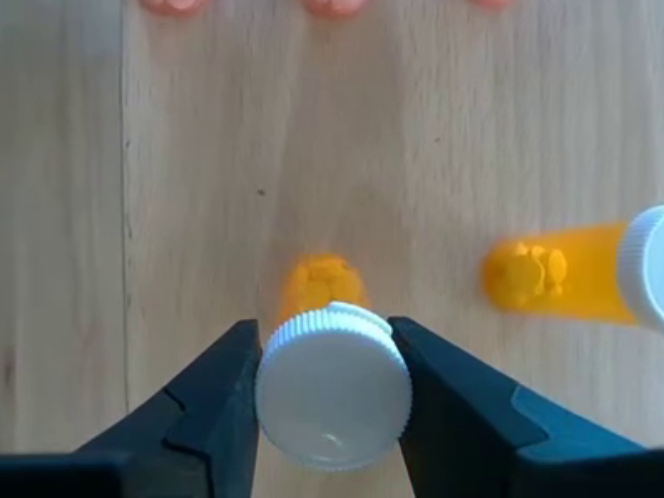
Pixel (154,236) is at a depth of 5.6 in.
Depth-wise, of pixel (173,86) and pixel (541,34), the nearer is pixel (173,86).
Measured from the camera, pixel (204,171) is 5.7 in away.
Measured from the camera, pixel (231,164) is 5.8 in away.
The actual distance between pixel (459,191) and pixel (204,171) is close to 2.9 in.
